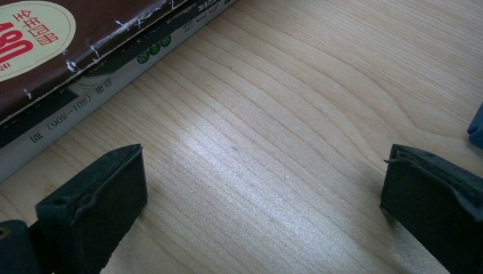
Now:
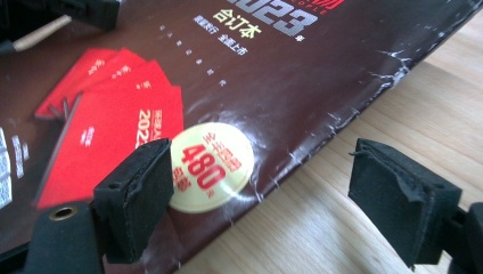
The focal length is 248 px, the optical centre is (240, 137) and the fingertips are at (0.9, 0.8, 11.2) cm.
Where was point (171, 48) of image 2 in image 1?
out of view
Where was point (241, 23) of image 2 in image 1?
out of view
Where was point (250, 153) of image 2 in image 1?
[71, 28]
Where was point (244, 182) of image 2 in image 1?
[55, 53]
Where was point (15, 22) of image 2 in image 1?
out of view
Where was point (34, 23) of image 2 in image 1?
out of view
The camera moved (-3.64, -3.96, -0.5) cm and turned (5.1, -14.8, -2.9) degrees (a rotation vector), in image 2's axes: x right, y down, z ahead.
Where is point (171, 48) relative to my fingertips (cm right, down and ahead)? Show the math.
Same point in image 1: out of view, so can't triangulate
Depth by eye ≈ 15.7 cm
Right of the camera = (x - centre x) * depth / focal length = (171 - 240) * 15.7 / 248 = -4.4 cm
Down from the camera = (y - centre y) * depth / focal length = (48 - 137) * 15.7 / 248 = -5.6 cm
Offset = (right, down, depth) - fingertips = (-4.4, -5.6, 15.7) - (0.9, 0.8, 11.2) = (-5.3, -6.4, 4.5) cm
Between the fingers? no
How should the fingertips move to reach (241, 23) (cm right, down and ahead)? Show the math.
Same point in image 1: out of view, so can't triangulate
Depth by eye ≈ 16.0 cm
Right of the camera = (x - centre x) * depth / focal length = (241 - 240) * 16.0 / 248 = 0.1 cm
Down from the camera = (y - centre y) * depth / focal length = (23 - 137) * 16.0 / 248 = -7.4 cm
Offset = (right, down, depth) - fingertips = (0.1, -7.4, 16.0) - (0.9, 0.8, 11.2) = (-0.8, -8.2, 4.8) cm
Between the fingers? no
